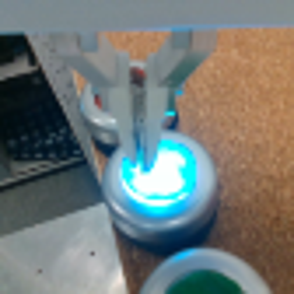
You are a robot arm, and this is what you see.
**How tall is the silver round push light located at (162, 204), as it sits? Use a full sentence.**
In this pose, the height of the silver round push light located at (162, 204) is 4.4 cm.

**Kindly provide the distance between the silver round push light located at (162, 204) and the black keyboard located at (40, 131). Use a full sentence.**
The straight-line distance between the silver round push light located at (162, 204) and the black keyboard located at (40, 131) is 177.9 cm.

